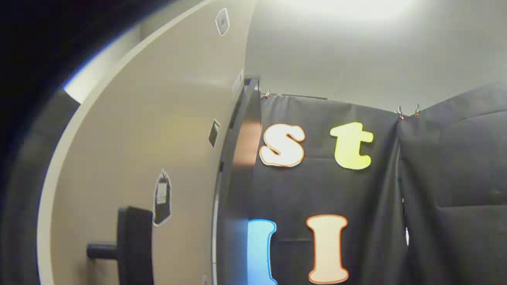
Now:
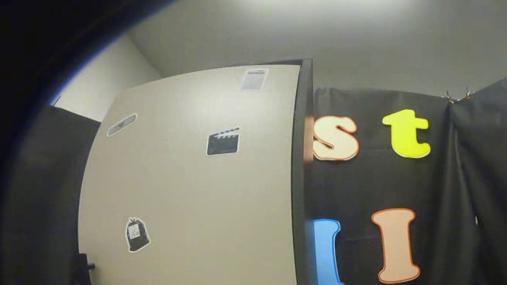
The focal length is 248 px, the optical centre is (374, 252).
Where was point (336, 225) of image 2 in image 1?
[272, 226]
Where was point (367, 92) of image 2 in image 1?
[321, 104]
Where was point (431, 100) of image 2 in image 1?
[382, 114]
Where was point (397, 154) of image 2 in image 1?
[338, 164]
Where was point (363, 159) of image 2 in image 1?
[306, 166]
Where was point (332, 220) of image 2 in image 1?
[269, 221]
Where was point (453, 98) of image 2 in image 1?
[404, 114]
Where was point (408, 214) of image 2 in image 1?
[341, 221]
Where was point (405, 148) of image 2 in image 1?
[347, 159]
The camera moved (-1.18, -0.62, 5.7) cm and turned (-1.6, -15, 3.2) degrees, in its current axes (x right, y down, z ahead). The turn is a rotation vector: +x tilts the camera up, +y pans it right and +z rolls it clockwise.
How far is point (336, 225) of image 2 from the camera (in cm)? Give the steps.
Match in image 1: (272, 226)
Lens distortion: too large to triangulate
Depth by eye ~ 91.6 cm
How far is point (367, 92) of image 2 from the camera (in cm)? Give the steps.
Match in image 1: (321, 104)
Lens distortion: too large to triangulate
Depth by eye ~ 97.3 cm
